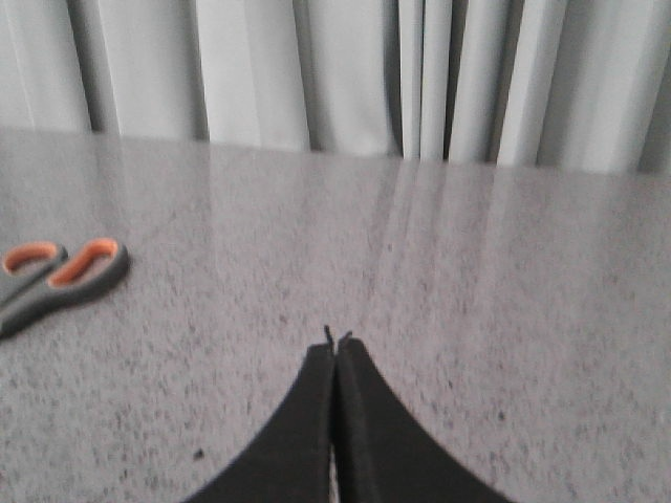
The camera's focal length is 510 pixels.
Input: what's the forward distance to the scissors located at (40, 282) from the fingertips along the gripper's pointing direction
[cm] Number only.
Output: 17.7
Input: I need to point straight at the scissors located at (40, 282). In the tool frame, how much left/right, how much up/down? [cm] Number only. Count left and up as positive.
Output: 17.2, -5.8
